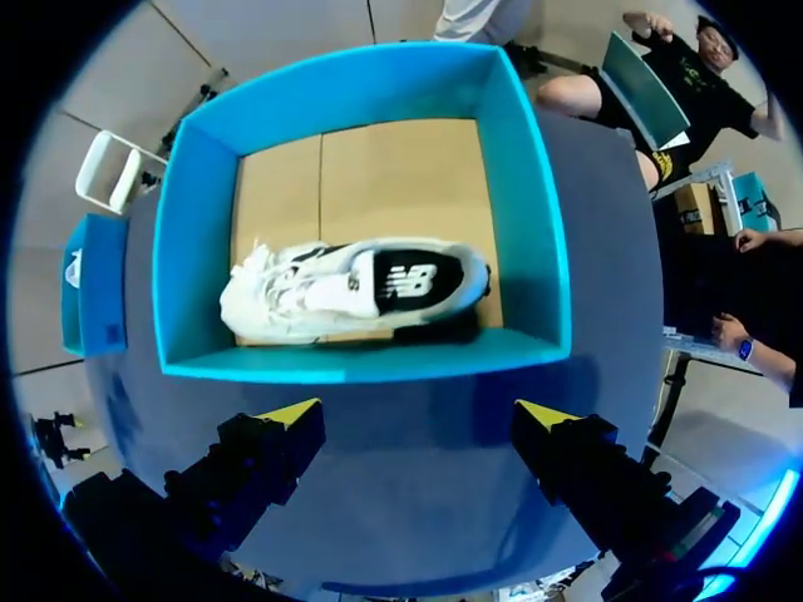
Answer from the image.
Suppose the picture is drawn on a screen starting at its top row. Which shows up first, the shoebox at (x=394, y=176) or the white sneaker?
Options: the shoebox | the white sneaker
the shoebox
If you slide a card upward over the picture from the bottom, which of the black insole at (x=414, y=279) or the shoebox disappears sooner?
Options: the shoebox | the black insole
the black insole
